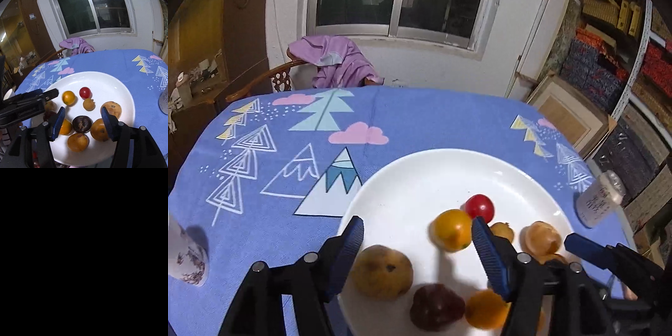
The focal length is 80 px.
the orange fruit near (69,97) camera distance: 190 mm
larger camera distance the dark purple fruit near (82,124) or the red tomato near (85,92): the red tomato
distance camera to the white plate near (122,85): 182 mm
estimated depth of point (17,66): 1285 mm
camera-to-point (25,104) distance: 84 mm
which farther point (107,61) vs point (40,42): point (40,42)
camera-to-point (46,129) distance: 65 mm
